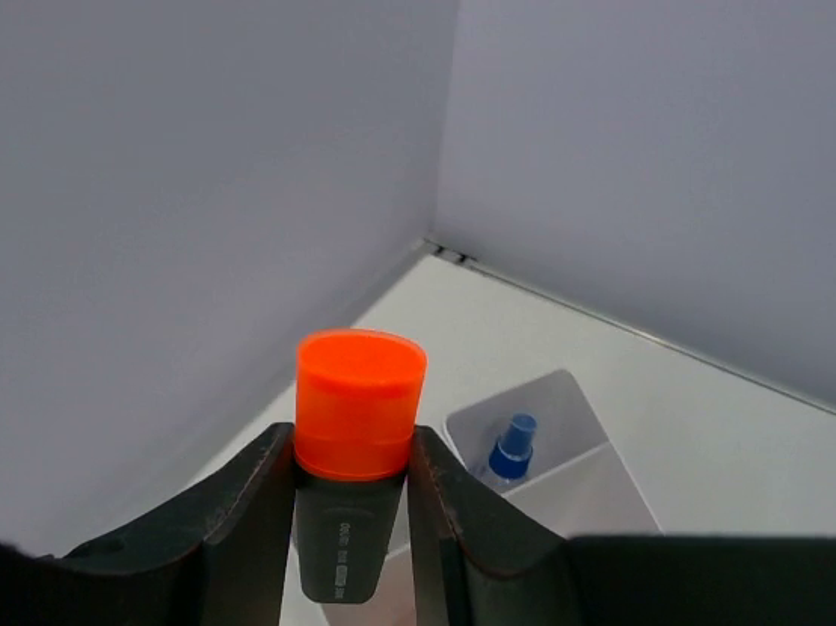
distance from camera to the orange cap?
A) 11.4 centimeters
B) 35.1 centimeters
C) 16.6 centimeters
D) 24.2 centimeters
A
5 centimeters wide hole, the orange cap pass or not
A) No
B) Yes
B
